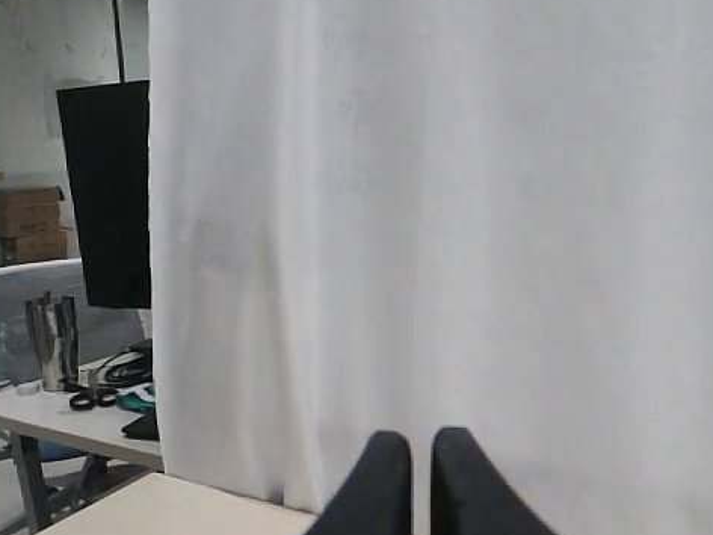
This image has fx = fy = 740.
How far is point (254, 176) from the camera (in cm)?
85.5
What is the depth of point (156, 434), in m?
1.19
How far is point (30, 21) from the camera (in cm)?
491.1
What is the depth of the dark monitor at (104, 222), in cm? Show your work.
True size ≈ 38.7 cm
Edge pixels: (103, 85), (105, 306)
Size in the image = √((105 − 103)² + (306 − 85)²) = 221 px
Distance from the camera = focal length × true size / size in the image = 740 × 38.7 / 221 = 129.6 cm
